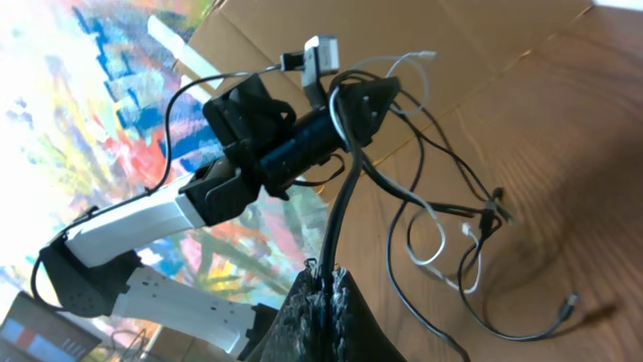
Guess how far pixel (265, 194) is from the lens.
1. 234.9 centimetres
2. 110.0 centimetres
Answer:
2
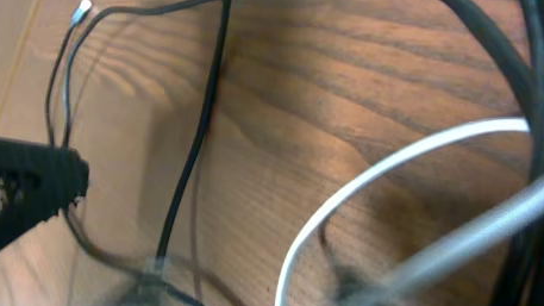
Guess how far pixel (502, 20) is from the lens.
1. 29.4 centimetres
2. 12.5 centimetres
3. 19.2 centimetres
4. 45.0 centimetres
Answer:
2
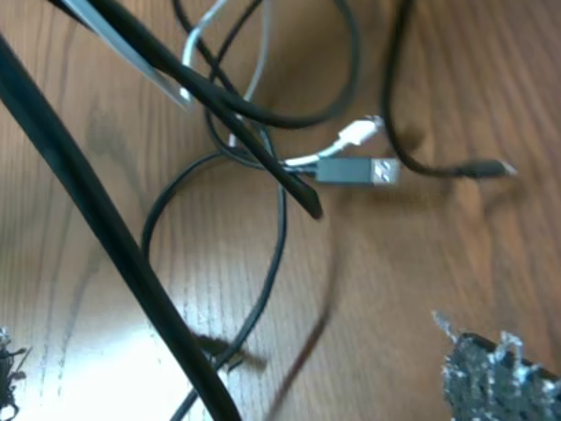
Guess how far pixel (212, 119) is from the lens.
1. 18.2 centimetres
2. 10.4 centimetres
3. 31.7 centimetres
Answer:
3
